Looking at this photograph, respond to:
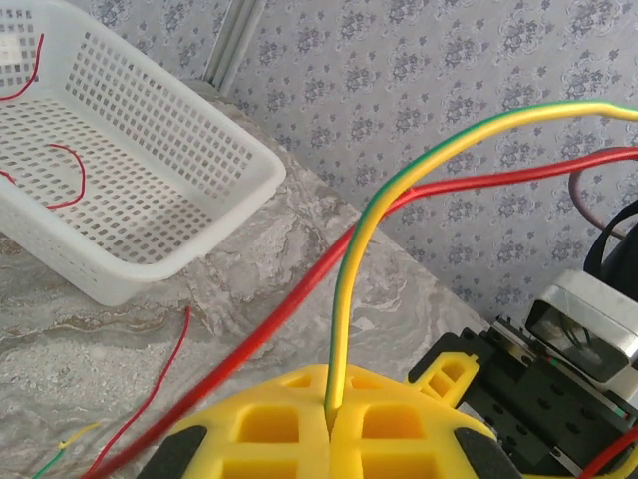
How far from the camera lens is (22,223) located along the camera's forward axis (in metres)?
0.298

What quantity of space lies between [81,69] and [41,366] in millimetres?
366

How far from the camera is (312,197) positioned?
25.86 inches

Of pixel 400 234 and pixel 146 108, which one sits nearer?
pixel 146 108

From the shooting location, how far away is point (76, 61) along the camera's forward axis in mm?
470

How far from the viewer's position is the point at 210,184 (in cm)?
48.1

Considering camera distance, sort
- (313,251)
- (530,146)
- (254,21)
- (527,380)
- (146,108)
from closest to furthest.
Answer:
(527,380), (146,108), (313,251), (530,146), (254,21)

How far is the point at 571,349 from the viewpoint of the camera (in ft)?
0.593

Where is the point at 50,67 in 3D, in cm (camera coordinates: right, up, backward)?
(-32.9, 20.8, -46.5)

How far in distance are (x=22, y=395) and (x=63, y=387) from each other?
24 mm

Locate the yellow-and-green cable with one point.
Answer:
(344, 298)

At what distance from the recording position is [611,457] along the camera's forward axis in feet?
0.604

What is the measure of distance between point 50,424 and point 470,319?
22.94 inches

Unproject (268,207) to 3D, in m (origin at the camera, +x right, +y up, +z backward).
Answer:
(-0.081, 0.048, -0.574)

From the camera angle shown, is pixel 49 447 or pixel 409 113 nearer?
pixel 49 447

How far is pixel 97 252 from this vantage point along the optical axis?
0.258 meters

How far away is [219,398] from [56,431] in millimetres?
121

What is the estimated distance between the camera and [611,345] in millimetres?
157
